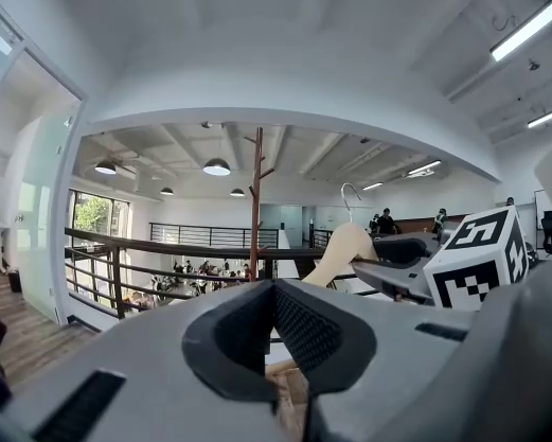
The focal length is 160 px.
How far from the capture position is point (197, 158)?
5.297 m

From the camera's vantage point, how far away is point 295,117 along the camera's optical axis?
4.472 feet

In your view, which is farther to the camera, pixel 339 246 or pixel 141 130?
pixel 141 130

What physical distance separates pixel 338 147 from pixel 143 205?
836.4 centimetres

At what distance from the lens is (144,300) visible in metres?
5.285

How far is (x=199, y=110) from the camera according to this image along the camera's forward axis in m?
1.208

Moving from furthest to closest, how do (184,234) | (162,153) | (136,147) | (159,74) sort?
(184,234), (162,153), (136,147), (159,74)

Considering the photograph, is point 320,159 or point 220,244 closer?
point 320,159

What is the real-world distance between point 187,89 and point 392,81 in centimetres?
265.5

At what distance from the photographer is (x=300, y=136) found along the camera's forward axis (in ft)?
14.737

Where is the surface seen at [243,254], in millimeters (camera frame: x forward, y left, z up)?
(1207, 248, -261)

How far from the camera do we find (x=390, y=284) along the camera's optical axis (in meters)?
0.168

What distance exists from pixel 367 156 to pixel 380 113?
13.402 ft

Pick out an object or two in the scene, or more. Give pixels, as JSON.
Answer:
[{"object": "thin brown pole", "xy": [255, 198]}]

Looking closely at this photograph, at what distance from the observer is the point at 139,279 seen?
5.307 m

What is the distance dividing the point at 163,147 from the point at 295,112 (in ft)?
16.423

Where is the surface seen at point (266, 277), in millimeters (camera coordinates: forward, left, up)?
(1271, 74, -453)

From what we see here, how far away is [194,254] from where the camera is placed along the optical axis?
1.168m
